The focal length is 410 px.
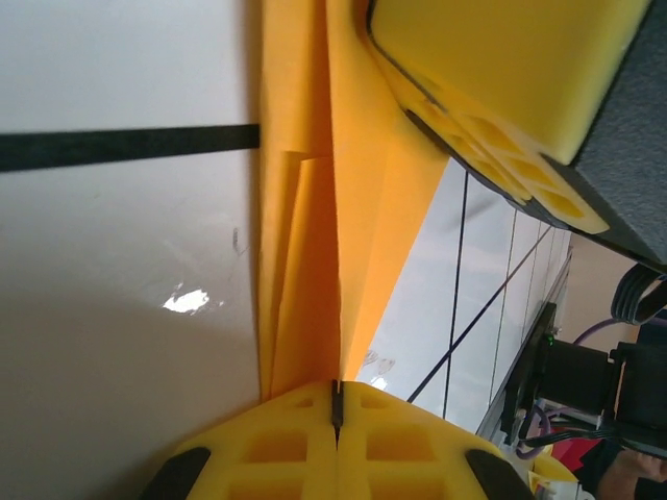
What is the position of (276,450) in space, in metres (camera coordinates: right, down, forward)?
(-0.010, 0.035, 0.073)

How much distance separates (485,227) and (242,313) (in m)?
0.16

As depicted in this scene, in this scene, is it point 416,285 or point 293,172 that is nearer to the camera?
point 293,172

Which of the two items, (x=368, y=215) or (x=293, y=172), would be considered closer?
(x=293, y=172)

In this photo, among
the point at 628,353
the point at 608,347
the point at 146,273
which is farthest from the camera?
the point at 608,347

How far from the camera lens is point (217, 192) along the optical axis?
6.6 cm

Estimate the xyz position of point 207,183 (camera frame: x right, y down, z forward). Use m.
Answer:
(-0.019, -0.011, 0.064)

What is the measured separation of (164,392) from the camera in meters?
0.07

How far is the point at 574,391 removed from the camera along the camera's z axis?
1.250 ft

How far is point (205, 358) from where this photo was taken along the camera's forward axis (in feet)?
0.23

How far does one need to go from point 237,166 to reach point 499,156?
48 mm

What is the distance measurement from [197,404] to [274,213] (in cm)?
3.6

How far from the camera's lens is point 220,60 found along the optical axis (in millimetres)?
62

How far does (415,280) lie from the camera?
0.14 m

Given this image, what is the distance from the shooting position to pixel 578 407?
0.38m

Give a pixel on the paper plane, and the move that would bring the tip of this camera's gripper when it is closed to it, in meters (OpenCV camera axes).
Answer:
[310, 240], offset (-0.006, -0.037, -0.011)

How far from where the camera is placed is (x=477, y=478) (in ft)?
0.19

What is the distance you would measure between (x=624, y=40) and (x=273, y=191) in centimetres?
5.5
